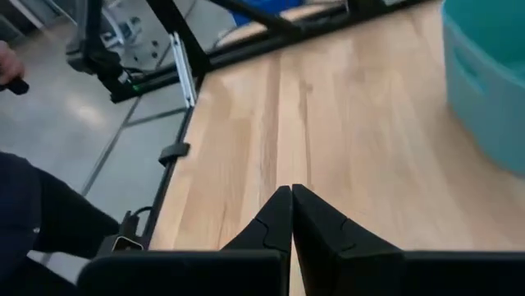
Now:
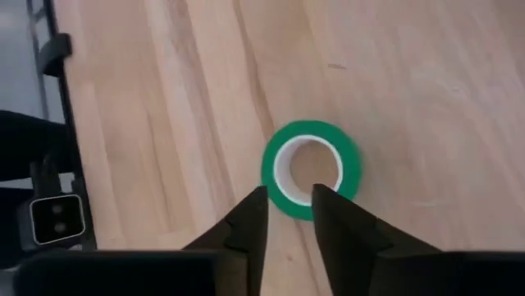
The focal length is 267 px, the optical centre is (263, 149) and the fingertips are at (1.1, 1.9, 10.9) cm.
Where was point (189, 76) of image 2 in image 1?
[264, 191]
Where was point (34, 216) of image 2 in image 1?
[116, 246]
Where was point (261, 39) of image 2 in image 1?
[318, 176]
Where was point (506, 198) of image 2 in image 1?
out of view
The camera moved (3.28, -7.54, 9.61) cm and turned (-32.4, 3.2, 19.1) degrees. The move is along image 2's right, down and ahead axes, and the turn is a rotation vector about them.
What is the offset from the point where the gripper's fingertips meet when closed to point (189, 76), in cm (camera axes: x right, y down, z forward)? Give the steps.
Same point in image 1: (264, 191)
Lens distortion: small
Corrected for the turn = (264, 191) rotated by (32.4, -3.2, -19.1) degrees = (236, 36)
Shift in x = 236 - 189 = 47 px
Pixels from centre = 236 - 263 = -27 px
Depth = (focal length * move right - pixels from centre * move ahead) / shift = (267 * 3.28 - (-27) * 9.61) / 47 = (875.76 - (-259.47)) / 47 = 1135.23 / 47 = 24.2 cm
Right of the camera = (x - centre x) * depth / focal length = (189 - 263) * 24.2 / 267 = -6.7 cm
Down from the camera = (y - centre y) * depth / focal length = (76 - 149) * 24.2 / 267 = -6.6 cm
From the fingertips = (right, down, depth) - fingertips = (-6.7, -6.6, 24.2) - (1.1, 1.9, 10.9) = (-7.8, -8.5, 13.3) cm
Between the fingers? no
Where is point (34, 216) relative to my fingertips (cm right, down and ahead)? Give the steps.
Same point in image 1: (116, 246)
Lens distortion: small
Corrected for the turn = (116, 246) rotated by (32.4, -3.2, -19.1) degrees = (123, 136)
Shift in x = 123 - 34 = 89 px
Pixels from centre = 123 - 263 = -140 px
Depth = (focal length * move right - pixels from centre * move ahead) / shift = (267 * 3.28 - (-140) * 9.61) / 89 = (875.76 - (-1345.4)) / 89 = 2221.16 / 89 = 25.0 cm
Right of the camera: about -21.7 cm
Down from the camera: about 6.4 cm
From the fingertips = (right, down, depth) - fingertips = (-21.7, 6.4, 25.0) - (1.1, 1.9, 10.9) = (-22.8, 4.5, 14.1) cm
Between the fingers? no
